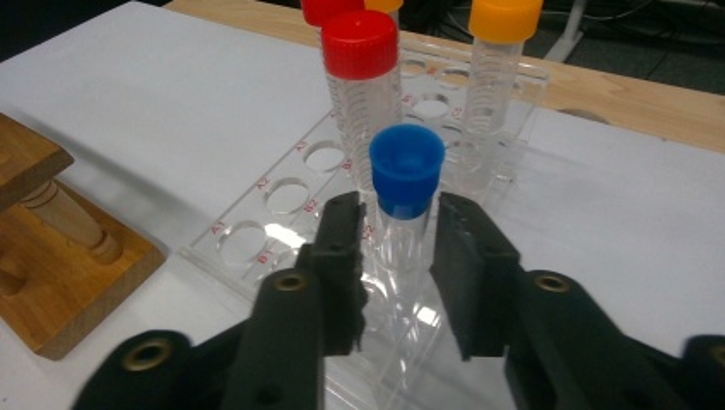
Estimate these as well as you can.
<question>Tell me the distance from the camera to the red cap at pixel (x=358, y=31). No need to be exact.</question>
<answer>97 millimeters</answer>
<question>From where this photo was taken, how far away is the blue cap at pixel (x=406, y=146)? No need to be exact.</question>
<answer>69 millimeters</answer>
<question>What is the length of the blue cap at pixel (x=406, y=146) at its widest or tallest, whichever is longer? No need to be exact.</question>
<answer>18 millimeters</answer>
<question>What's the minimum gripper opening that fits around the blue cap at pixel (x=406, y=146)? No need to be exact.</question>
<answer>12 millimeters</answer>
